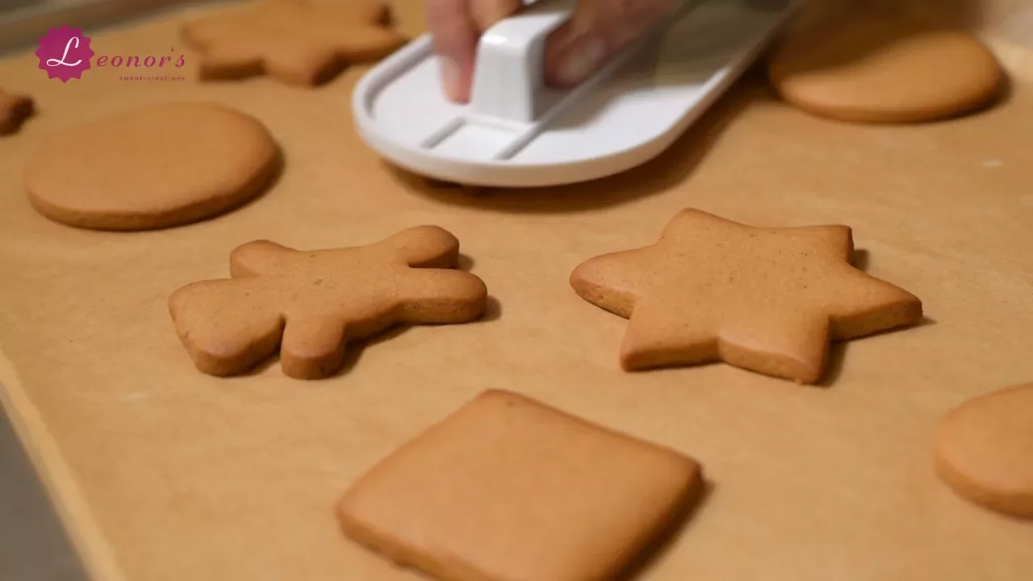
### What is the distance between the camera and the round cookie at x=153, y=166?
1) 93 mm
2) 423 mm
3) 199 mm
2)

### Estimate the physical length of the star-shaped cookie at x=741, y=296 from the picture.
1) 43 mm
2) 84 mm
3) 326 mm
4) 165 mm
2)

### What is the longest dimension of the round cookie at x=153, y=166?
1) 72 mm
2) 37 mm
1)

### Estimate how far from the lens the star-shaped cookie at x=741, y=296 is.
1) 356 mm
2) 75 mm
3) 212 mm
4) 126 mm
1)

